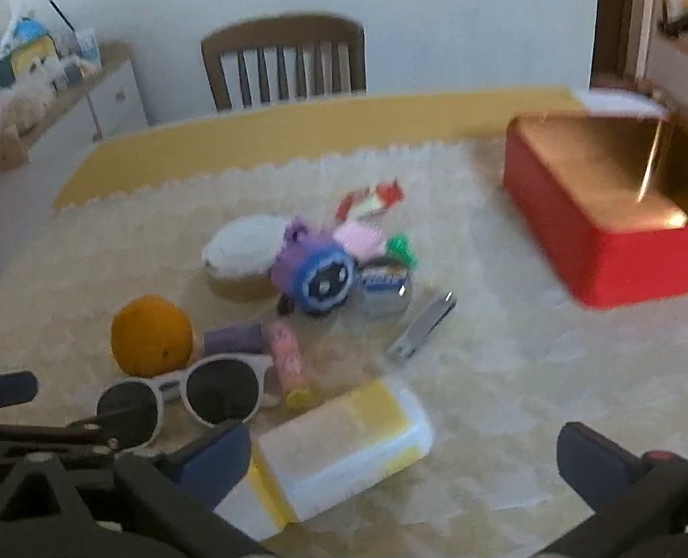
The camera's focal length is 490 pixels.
Question: Compute the depth of point 81,297 in camera coordinates. Round it. Answer in a sentence.
Answer: The camera is 0.38 metres from point 81,297.

Question: What's the range from the camera to point 407,532? Round it. Tell me briefly.
Answer: 0.21 metres.

Question: How much further from the lens than point 347,469 is point 452,44? Round it. Tell me briefly.
Answer: Just about 1.00 metres.

Question: Find the depth of point 543,14. Round it. Tell me briefly.
Answer: Looks like 1.13 metres.

Question: Depth to point 218,170, please. Round it. Tell me briefly.
Answer: About 0.51 metres.

Question: Between point 452,44 and point 347,469, how far is it? Round it. Tell me briefly.
Answer: Somewhere around 1.26 metres.

